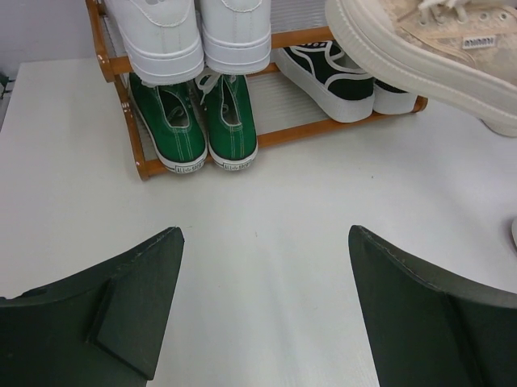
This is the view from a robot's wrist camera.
1. how much further does the gripper need to advance to be level with the shoe near (164,106)
Tell me briefly.
About 27.4 cm.
2. How far should I advance the hand so its fingertips are level with the black-and-white sneaker near (392,100)? Tell me briefly.
Approx. 35.0 cm.
3. Suppose you drive the end effector forward by 10 cm. Would you still come up short of the white sneaker near (236,24)? True or false?
true
4. The gripper needs to line up with the shoe near (164,106); what side-to-side move does that take? Tell me briefly.
It's 13.4 cm left.
5. Left or right: where is the black-and-white sneaker near (392,100) relative to the jaws? Tell me briefly.
Right, as far as I can tell.
